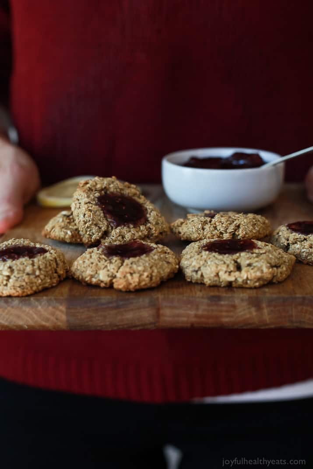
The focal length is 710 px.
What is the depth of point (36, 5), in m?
0.59
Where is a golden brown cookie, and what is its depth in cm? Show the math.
Pixel: (235, 262)
Opposite edges: (181, 261), (293, 264)
Apparent size = √((293 − 181)² + (264 − 261)²) = 112 px
Physical size ≈ 6.7 cm
Distance from the camera = focal length × physical size / apparent size = 710 × 6.7 / 112 = 42.5 cm
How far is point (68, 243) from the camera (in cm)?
48.8
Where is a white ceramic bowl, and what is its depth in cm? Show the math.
Pixel: (221, 181)
Opposite edges: (162, 180), (282, 183)
Apparent size = √((282 − 162)² + (183 − 180)²) = 120 px
Physical size ≈ 9.1 cm
Distance from the camera = focal length × physical size / apparent size = 710 × 9.1 / 120 = 53.8 cm
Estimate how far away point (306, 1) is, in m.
0.58
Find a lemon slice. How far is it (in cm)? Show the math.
Pixel: (60, 192)
Opposite edges: (39, 203), (93, 176)
Apparent size = √((93 − 39)² + (203 − 176)²) = 60 px
Physical size ≈ 5.0 cm
Distance from the camera = focal length × physical size / apparent size = 710 × 5.0 / 60 = 59.2 cm
